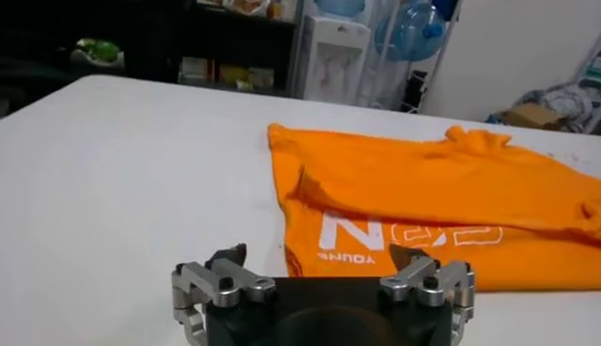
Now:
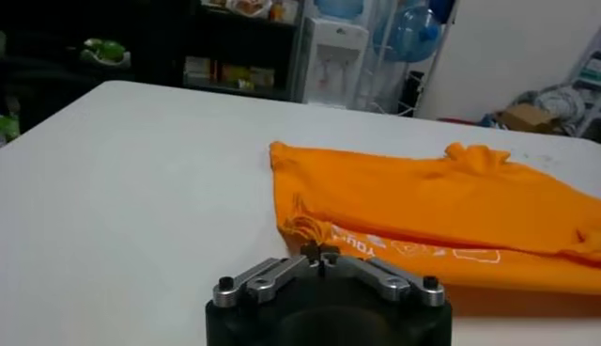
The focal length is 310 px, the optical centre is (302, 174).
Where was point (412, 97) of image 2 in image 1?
[415, 97]
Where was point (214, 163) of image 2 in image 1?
[206, 163]
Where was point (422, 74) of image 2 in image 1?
[425, 74]
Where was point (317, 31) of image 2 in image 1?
[318, 29]
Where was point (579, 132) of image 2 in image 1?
[587, 131]
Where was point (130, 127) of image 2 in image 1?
[110, 124]
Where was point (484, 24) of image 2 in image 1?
[488, 22]
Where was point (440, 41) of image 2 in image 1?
[445, 40]
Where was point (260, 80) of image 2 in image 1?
[259, 81]
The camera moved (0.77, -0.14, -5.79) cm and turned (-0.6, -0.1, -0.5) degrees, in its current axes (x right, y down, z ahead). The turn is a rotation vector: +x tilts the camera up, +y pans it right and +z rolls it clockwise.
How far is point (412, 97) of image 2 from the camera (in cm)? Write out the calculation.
Match in image 1: (415, 97)
Lens distortion: small
Corrected for the turn = (415, 97) rotated by (0.6, 0.1, 0.5) degrees = (417, 94)
Disparity in x = 417 - 412 = 5 px, too small to triangulate
Depth ≈ 197.4 cm
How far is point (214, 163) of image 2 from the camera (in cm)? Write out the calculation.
Match in image 1: (206, 163)
Lens distortion: small
Corrected for the turn = (206, 163) rotated by (0.6, 0.1, 0.5) degrees = (207, 159)
Disparity in x = 207 - 214 = -7 px, too small to triangulate
Depth ≈ 41.2 cm
